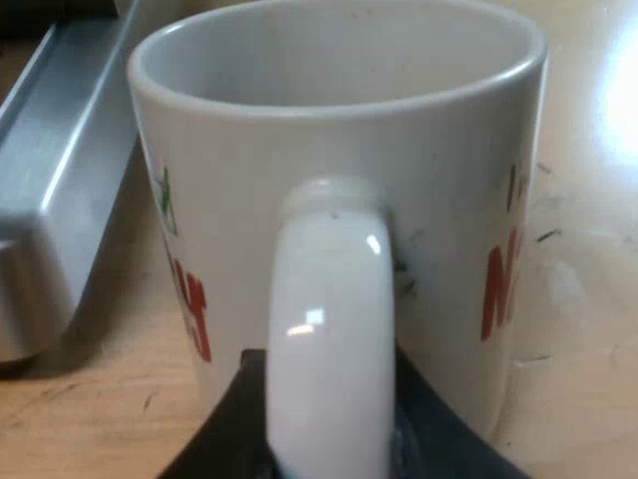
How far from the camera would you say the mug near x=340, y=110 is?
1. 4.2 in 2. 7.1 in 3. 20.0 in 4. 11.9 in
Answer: 1.
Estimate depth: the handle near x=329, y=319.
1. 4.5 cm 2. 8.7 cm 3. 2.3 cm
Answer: 2.
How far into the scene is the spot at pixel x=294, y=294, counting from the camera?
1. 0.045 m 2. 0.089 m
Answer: 2.
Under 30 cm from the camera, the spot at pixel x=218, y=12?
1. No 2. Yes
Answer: 2.
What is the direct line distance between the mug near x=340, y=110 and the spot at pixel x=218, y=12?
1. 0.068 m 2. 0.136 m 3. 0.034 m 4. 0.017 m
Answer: 1.
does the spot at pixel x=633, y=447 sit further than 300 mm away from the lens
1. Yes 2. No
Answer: 2.
